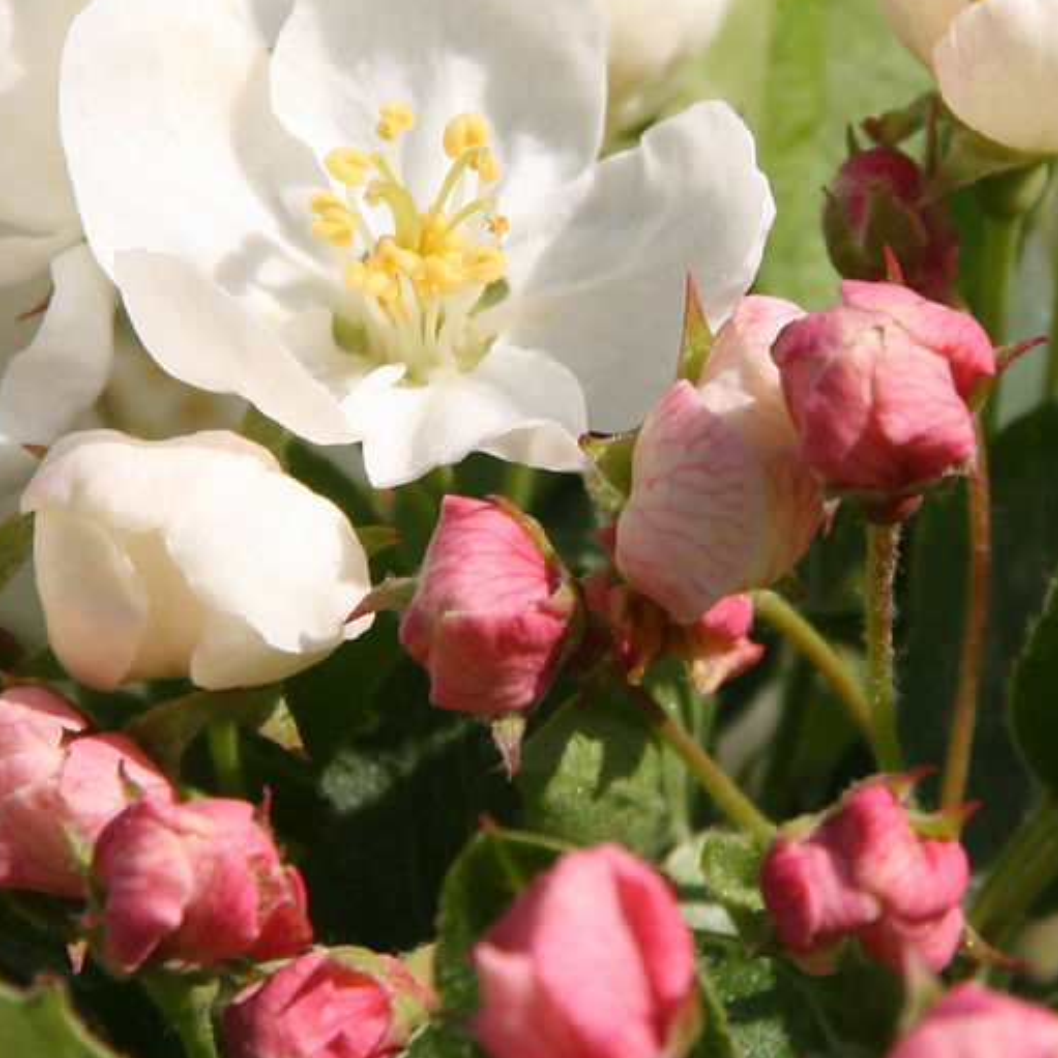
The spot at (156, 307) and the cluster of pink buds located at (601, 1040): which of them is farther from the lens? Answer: The spot at (156, 307)
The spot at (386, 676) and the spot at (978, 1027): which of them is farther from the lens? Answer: The spot at (386, 676)
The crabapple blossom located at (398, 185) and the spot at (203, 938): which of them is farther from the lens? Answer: The crabapple blossom located at (398, 185)
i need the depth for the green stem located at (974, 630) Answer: 0.199 m
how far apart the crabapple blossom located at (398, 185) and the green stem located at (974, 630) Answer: 0.045 m
